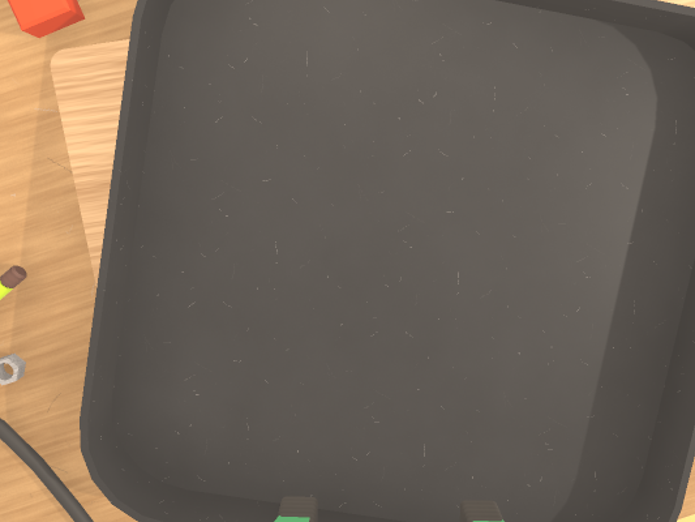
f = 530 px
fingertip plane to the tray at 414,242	0.13m.
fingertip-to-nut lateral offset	Left 0.19m.
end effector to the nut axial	0.12m.
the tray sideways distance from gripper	Right 0.02m.
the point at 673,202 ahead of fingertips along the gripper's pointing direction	0.13m.
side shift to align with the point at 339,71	Left 0.02m.
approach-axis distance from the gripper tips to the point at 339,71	0.12m.
